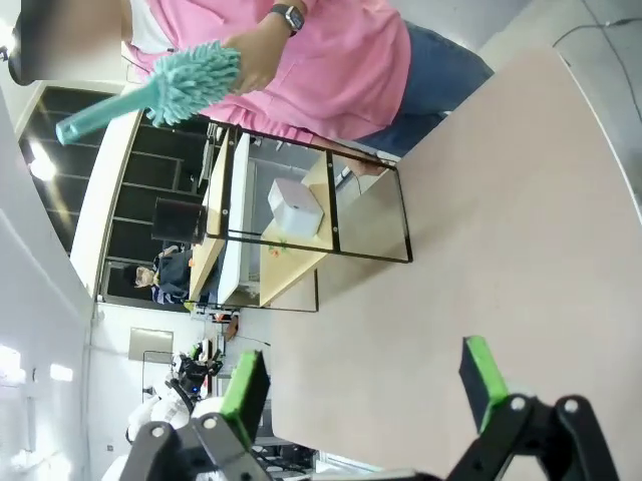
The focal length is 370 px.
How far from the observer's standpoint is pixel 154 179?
236.66 inches

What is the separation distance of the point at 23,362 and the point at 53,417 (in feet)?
3.865

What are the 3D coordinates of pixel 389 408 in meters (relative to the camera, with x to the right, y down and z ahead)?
(0.139, 0.291, 0.617)

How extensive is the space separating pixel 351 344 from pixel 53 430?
161.08 inches

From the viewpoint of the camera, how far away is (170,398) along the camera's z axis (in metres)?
1.008

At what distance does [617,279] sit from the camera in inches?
11.51

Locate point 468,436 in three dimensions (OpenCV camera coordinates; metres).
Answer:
(0.223, 0.268, 0.444)

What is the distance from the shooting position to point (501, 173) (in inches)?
18.33

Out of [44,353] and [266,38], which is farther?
[44,353]

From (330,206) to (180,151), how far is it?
651.1 cm

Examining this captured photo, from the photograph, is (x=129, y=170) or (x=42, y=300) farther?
(x=129, y=170)

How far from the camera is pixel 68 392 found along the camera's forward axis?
12.126ft

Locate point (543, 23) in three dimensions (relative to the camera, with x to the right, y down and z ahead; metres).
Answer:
(0.945, -0.934, 1.074)

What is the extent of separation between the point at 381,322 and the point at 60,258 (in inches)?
154.38

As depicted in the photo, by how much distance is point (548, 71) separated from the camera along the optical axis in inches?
15.15

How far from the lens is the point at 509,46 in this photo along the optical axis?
126.0 cm

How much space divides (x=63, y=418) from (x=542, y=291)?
4.892 m

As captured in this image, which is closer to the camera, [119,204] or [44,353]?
[44,353]

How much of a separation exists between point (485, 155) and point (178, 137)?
6.809 metres

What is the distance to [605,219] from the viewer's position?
313 mm

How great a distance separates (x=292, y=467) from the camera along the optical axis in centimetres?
221.0

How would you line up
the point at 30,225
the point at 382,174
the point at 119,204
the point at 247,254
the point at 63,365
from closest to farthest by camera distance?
the point at 382,174
the point at 247,254
the point at 30,225
the point at 63,365
the point at 119,204

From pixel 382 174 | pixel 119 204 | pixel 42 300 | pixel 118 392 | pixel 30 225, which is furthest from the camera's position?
pixel 119 204
